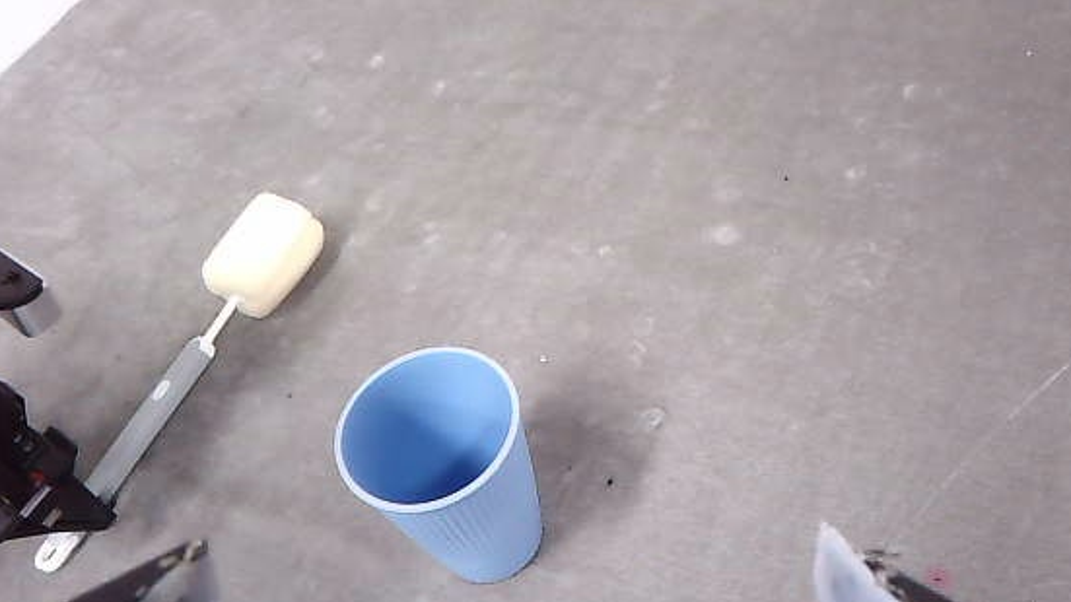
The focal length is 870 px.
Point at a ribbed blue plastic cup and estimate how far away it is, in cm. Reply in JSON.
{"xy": [434, 455], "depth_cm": 43.5}
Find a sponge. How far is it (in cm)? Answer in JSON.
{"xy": [269, 247], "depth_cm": 56.2}
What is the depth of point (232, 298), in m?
0.57
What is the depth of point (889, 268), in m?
0.49
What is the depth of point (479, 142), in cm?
64.3
